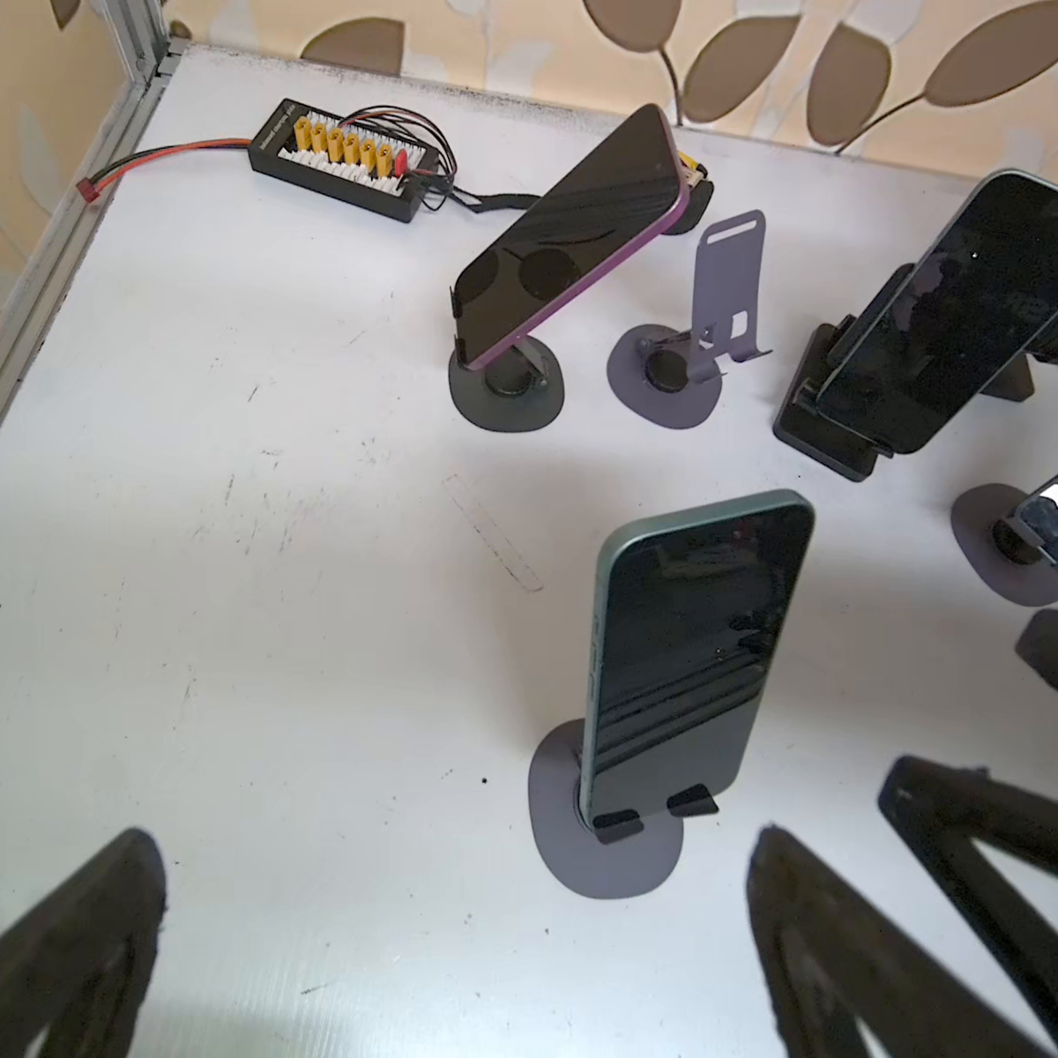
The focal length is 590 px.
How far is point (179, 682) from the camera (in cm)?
32.2
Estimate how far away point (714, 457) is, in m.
0.412
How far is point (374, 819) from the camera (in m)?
0.305
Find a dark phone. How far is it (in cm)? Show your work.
Pixel: (1016, 255)
Endpoints: (919, 262), (1013, 355)
Apparent size = √((1013 − 919)² + (355 − 262)²) = 132 px
Actual size ≈ 7.4 cm
Depth = focal length × actual size / apparent size = 590 × 7.4 / 132 = 33.1 cm
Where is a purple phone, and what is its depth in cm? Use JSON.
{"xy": [622, 196], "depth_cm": 29.2}
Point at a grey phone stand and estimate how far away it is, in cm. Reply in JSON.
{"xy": [663, 365], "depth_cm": 43.1}
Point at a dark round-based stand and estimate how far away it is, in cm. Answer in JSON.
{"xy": [604, 872], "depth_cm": 30.3}
